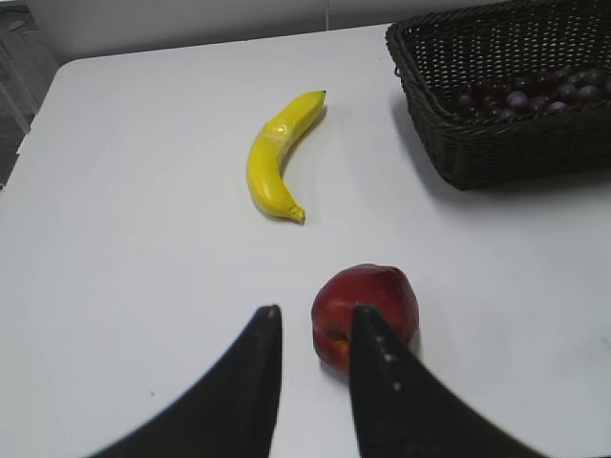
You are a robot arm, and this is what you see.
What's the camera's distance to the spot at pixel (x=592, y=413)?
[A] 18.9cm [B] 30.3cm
[B] 30.3cm
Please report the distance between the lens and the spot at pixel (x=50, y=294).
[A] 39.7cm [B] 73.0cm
[A] 39.7cm
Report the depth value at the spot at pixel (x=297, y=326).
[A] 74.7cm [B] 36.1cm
[B] 36.1cm
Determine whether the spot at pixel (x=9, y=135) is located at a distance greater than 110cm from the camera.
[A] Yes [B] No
[A] Yes
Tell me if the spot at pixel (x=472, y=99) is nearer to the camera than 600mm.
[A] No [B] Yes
[B] Yes
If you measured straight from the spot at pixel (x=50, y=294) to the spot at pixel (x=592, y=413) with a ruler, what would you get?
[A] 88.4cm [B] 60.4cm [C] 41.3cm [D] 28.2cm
[C] 41.3cm
